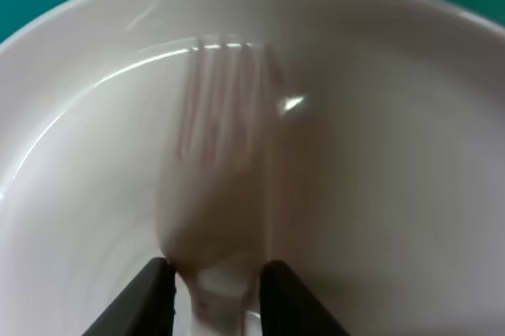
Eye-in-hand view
What translation, sideways and vertical only, points the jaws at the white plate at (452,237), in centimeters? Aiming the tool tip at the white plate without moving forward requires 4.9cm to the right and 1.5cm up.
